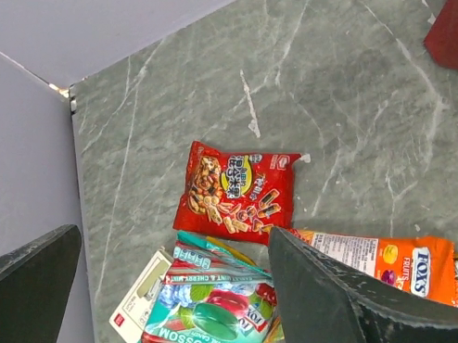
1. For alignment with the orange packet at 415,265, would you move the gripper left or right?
Right
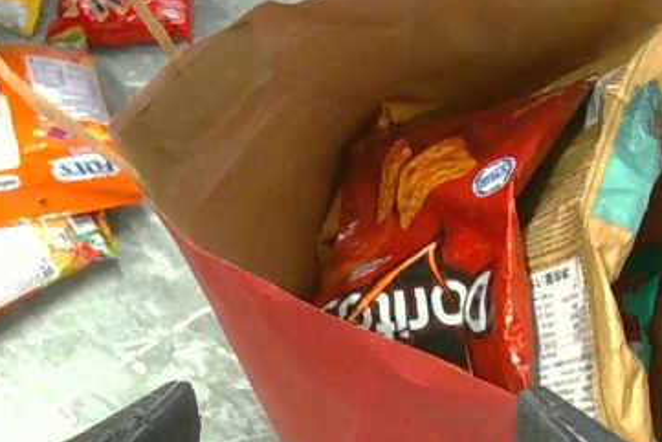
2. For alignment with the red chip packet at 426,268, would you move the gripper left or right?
Right
